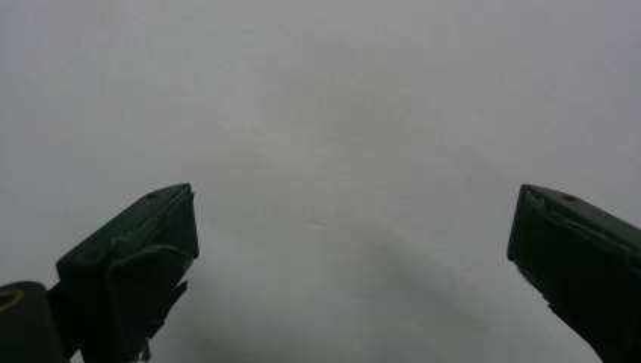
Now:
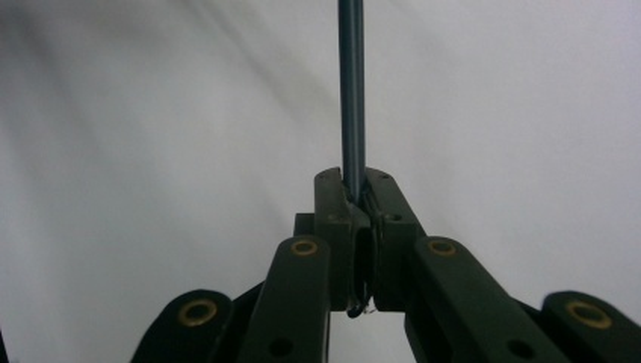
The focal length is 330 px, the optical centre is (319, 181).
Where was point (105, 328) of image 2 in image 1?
out of view
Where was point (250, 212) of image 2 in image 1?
[15, 21]
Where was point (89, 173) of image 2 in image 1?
out of view
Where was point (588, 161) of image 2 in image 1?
out of view
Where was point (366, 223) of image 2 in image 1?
on the gripper
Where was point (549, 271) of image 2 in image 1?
out of view
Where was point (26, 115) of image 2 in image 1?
out of view
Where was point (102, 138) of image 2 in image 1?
out of view
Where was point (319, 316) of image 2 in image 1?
on the gripper
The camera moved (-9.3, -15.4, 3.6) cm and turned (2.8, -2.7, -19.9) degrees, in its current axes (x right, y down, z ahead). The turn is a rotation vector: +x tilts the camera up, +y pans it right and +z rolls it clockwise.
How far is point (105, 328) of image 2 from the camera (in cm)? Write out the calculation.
Match in image 1: out of view, so can't triangulate
Depth by eye ≈ 14.6 cm
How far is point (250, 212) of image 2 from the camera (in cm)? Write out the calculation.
Match in image 1: (15, 21)
Lens distortion: small
With the camera's turn undone = (15, 21) rotated by (-2.8, 2.7, 19.9) degrees = (114, -39)
Disparity in y = -39 − 212 = -251 px
Pixels from centre = -39 − 181 = -220 px
Depth = (focal length × move down − pixels from centre × move ahead) / disparity = (330 × (-15.4) − (-220) × 3.6) / (-251) = (-5082 − (-792)) / (-251) = -4290 / (-251) = 17.1 cm
